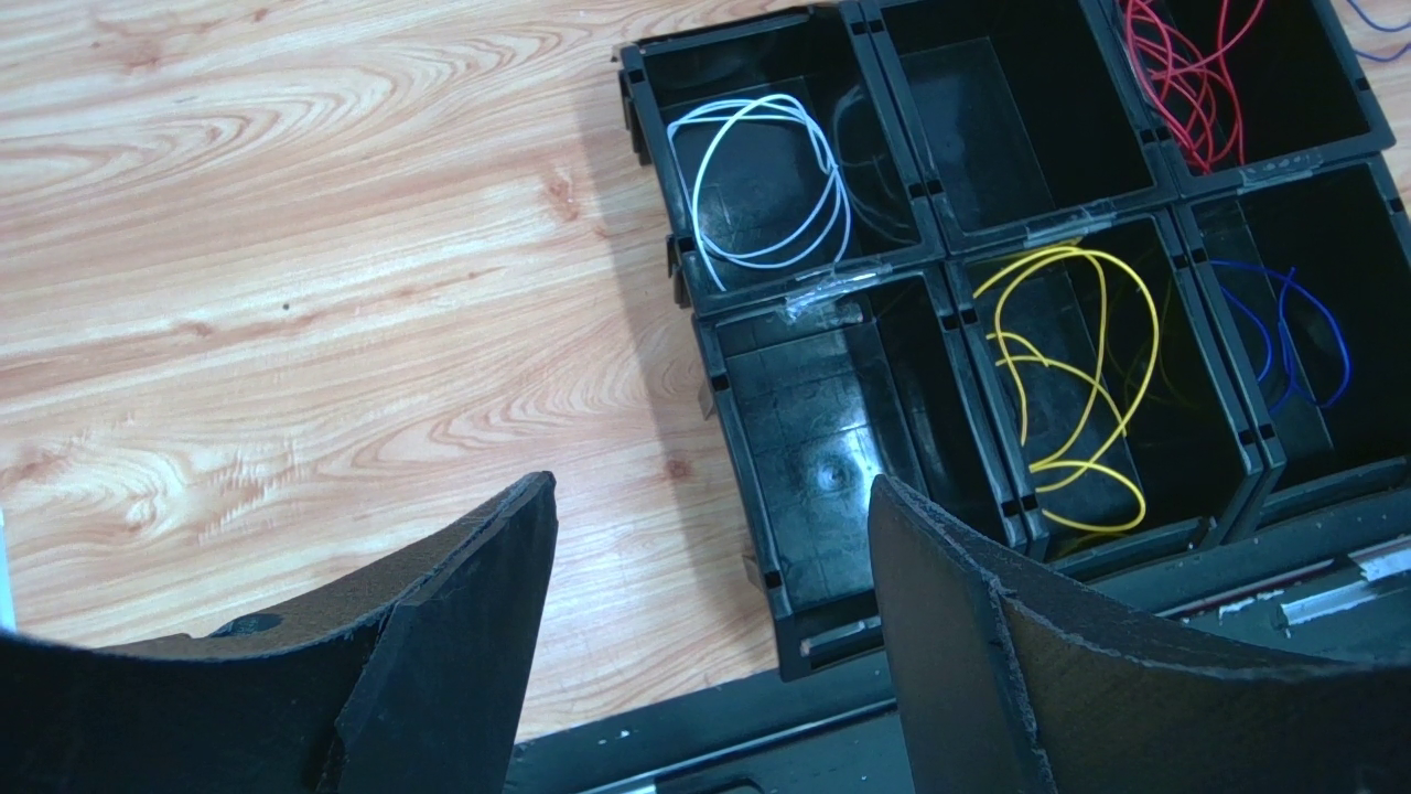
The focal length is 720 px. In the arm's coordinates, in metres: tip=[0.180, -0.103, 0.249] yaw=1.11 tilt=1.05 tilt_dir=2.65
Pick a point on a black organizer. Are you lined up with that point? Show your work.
Black organizer: pixel (713, 374)
Where the gripper would land, going straight down: (692, 514)
Offset right in the picture: about 0.008 m
Offset up in the picture: about 0.061 m
Picture right, in the arm's axes = (cos(yaw), sin(yaw)) = (cos(1.11), sin(1.11)) = (0.445, 0.896)
Picture up, in the arm's axes = (-sin(yaw), cos(yaw)) = (-0.896, 0.445)
Move = offset right * picture right + offset up * picture up = 0.008 * (0.445, 0.896) + 0.061 * (-0.896, 0.445) = (-0.051, 0.034) m
Target = tip + move = (0.180, -0.103) + (-0.051, 0.034) = (0.129, -0.069) m
Length of the move = sqrt((-0.051)^2 + 0.034^2) = 0.061 m
Lined up (within 0.02 m)? 0.061 >= 0.02, so no
